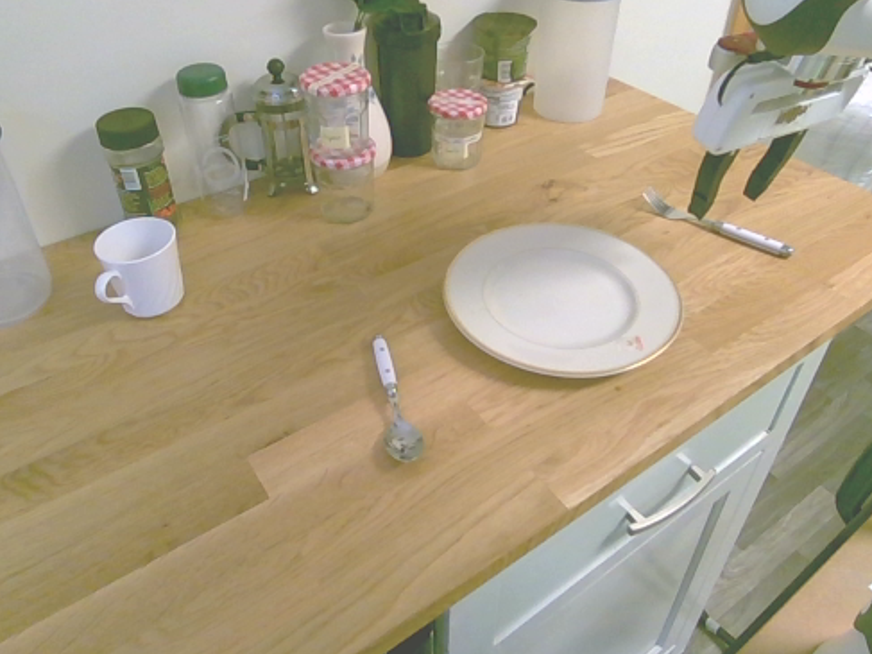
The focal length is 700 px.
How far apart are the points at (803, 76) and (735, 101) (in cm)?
6.7
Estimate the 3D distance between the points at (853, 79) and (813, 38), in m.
0.25
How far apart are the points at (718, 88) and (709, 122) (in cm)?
3.5
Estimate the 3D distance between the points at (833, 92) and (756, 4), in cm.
24.3
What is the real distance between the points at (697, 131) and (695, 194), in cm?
10.4
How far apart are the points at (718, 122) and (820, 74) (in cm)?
9.4
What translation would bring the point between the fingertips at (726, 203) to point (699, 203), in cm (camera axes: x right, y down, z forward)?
-4.2, 0.2, -2.9
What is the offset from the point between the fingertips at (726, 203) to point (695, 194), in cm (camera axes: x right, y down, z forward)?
-4.6, -0.7, -3.0
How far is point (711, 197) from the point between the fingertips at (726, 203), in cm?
5.9
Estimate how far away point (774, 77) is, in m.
0.63
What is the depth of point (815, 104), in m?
0.70
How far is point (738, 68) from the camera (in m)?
0.62
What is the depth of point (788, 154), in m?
0.75
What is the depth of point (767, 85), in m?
0.63
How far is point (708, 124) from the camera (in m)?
0.65
